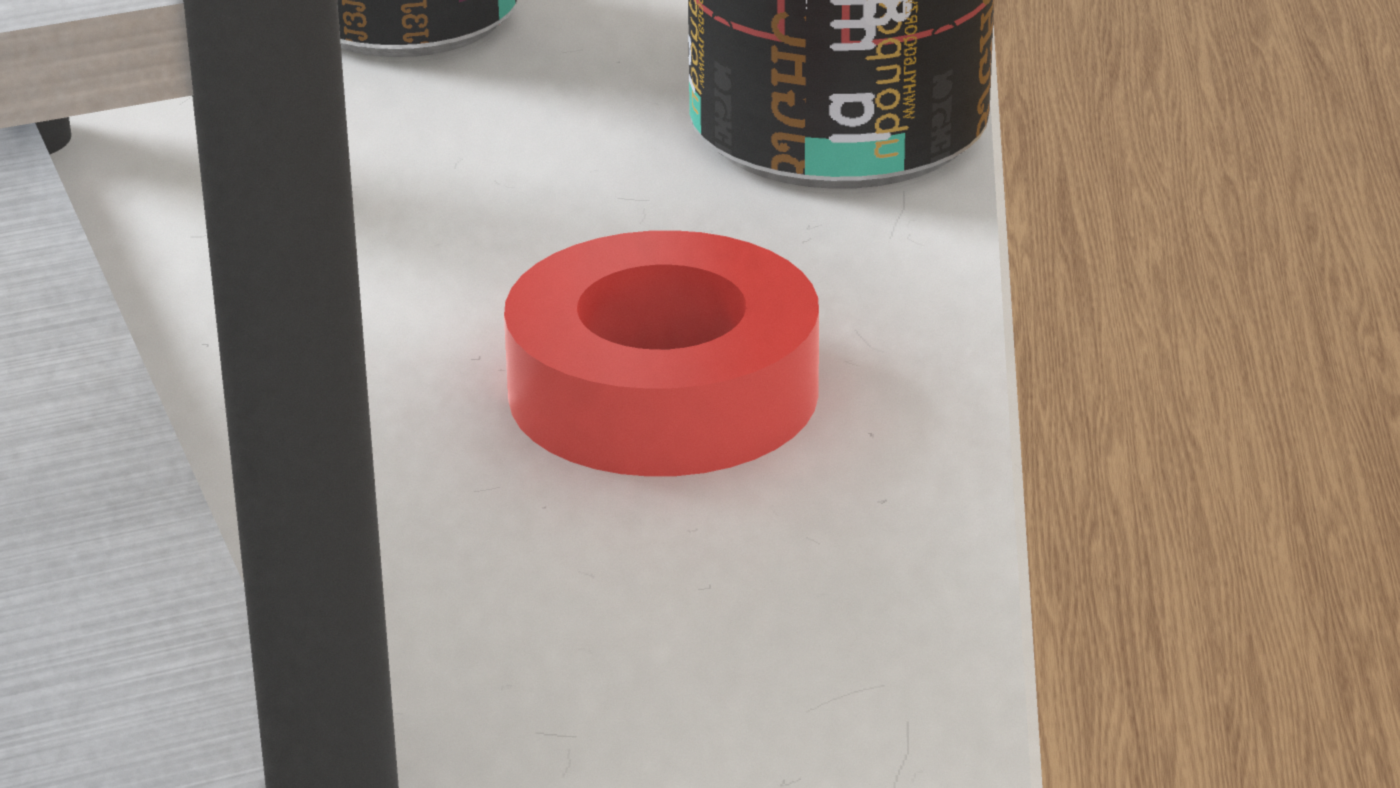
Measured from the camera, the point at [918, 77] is 0.666 metres away.
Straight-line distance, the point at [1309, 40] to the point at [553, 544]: 2.001 metres.
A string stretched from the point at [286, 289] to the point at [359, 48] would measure 0.310 metres.
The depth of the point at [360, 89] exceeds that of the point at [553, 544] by 0.157 metres.
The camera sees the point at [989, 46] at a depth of 0.684 metres.
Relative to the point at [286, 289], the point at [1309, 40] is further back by 2.048 metres.
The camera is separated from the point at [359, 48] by 0.735 metres.
